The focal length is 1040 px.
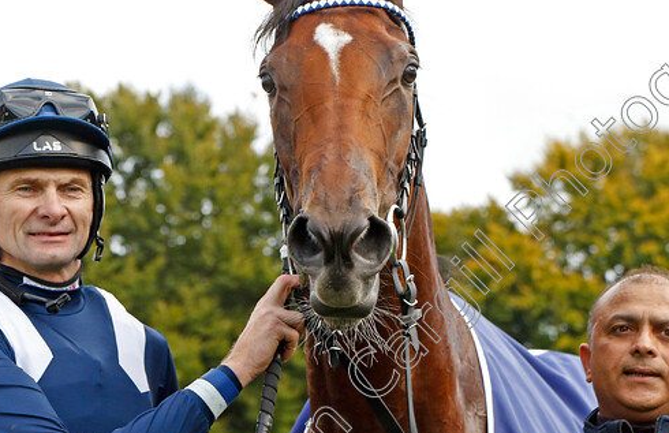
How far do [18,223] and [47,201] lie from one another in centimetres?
10

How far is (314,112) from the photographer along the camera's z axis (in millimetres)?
2778

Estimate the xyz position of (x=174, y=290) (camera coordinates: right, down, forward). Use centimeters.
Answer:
(-302, 139, 1973)

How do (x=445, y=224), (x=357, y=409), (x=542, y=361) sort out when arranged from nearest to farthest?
(x=357, y=409) → (x=542, y=361) → (x=445, y=224)

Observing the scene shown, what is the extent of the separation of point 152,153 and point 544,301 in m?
8.84

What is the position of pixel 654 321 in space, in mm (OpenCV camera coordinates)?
(847, 278, 2728)

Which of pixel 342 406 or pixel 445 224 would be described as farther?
pixel 445 224

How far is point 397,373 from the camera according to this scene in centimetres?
298

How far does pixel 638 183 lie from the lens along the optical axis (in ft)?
69.9

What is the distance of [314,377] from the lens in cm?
312

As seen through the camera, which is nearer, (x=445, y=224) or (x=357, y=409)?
(x=357, y=409)

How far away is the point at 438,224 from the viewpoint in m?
21.3

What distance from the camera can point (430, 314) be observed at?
3149 millimetres

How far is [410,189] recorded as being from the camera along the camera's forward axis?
3.03 m

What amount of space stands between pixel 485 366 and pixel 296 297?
36.8 inches

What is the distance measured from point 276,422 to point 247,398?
0.67m

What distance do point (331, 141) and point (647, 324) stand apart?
3.16 ft

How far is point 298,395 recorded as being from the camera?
18.0 m

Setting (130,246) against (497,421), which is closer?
(497,421)

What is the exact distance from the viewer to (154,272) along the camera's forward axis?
63.6 feet

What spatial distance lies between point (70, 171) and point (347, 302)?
3.31ft

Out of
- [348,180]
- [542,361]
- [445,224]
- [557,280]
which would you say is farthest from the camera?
[445,224]

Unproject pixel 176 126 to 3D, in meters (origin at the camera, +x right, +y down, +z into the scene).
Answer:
(-3.36, -1.92, 22.45)
